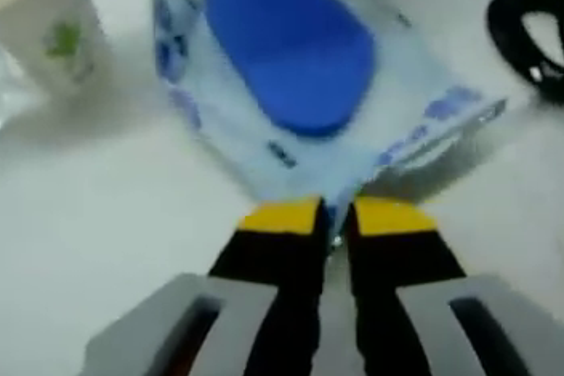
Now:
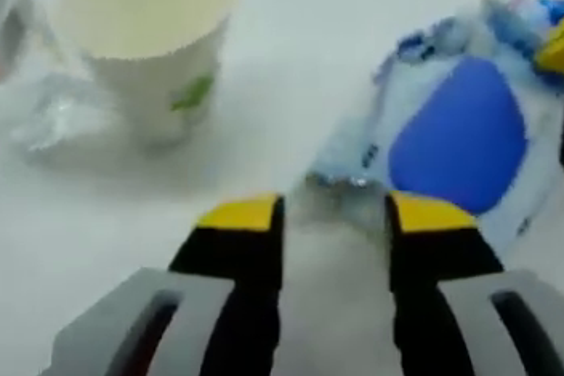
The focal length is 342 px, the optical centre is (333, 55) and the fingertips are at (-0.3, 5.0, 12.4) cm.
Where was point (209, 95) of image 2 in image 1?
[84, 46]
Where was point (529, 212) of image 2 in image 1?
[449, 123]
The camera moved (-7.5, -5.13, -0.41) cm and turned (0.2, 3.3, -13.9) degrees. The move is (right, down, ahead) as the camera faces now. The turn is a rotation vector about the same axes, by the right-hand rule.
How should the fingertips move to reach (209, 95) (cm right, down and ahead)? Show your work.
Same point in image 1: (84, 46)
Lens distortion: too large to triangulate
Depth: about 13.2 cm
Right of the camera: about -5.1 cm
Down from the camera: about 1.6 cm
Offset = (right, down, depth) - fingertips = (-5.1, 1.6, 13.2) - (-0.3, 5.0, 12.4) = (-4.8, -3.4, 0.8) cm
Between the fingers? no
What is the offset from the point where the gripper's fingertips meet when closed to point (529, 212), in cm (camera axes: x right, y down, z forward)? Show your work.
Same point in image 1: (449, 123)
Lens distortion: too large to triangulate
Depth: about 15.9 cm
Right of the camera: about 11.4 cm
Down from the camera: about 9.1 cm
Offset = (right, down, depth) - fingertips = (11.4, 9.1, 15.9) - (-0.3, 5.0, 12.4) = (11.7, 4.1, 3.5) cm
Between the fingers? no
